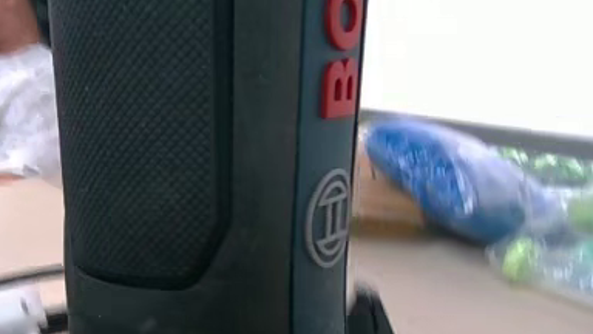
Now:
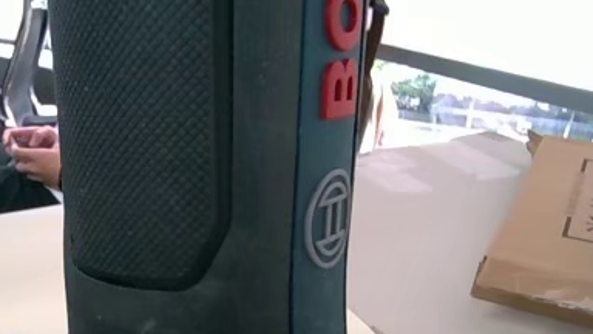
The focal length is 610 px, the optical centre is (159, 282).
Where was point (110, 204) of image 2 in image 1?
on the gripper
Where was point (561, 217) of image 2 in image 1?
hidden
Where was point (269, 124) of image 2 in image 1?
on the gripper
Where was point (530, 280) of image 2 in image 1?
hidden
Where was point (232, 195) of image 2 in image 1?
on the gripper
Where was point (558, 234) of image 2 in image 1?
hidden
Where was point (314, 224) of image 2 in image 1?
on the gripper
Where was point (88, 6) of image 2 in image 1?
on the gripper
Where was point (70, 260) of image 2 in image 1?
on the gripper
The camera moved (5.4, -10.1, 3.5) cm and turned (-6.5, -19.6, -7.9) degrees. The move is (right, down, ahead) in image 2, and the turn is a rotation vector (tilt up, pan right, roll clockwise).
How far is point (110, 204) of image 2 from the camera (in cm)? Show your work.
Match in image 1: it moves with the camera, so can't triangulate
Depth ≈ 6.7 cm
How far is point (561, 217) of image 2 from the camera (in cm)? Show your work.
Match in image 1: hidden, so can't triangulate
Depth ≈ 56.0 cm
